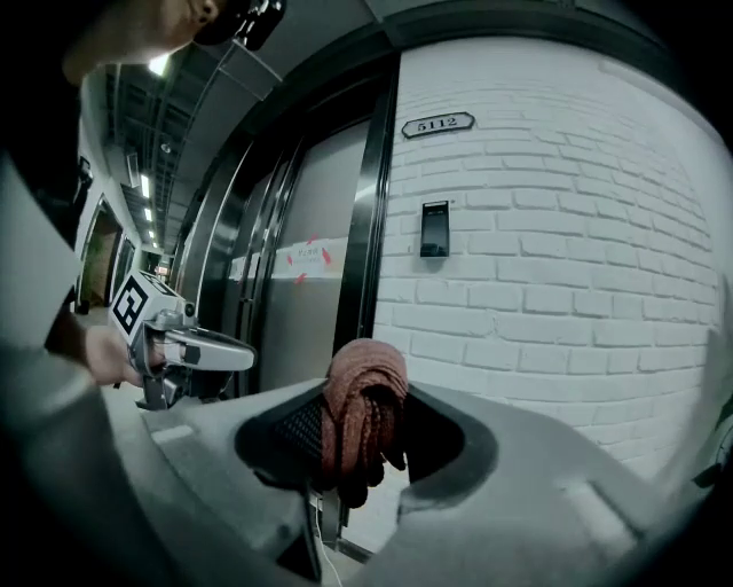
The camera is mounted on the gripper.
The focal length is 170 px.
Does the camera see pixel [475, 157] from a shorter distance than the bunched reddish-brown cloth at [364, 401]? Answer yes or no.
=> No
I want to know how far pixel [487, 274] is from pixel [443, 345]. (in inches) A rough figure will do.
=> 8 inches
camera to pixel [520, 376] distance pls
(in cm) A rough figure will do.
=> Pixel [520, 376] sits about 28 centimetres away.
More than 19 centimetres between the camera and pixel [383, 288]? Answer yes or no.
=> Yes
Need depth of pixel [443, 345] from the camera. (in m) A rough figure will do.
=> That's 0.38 metres.
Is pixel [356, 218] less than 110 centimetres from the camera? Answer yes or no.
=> Yes
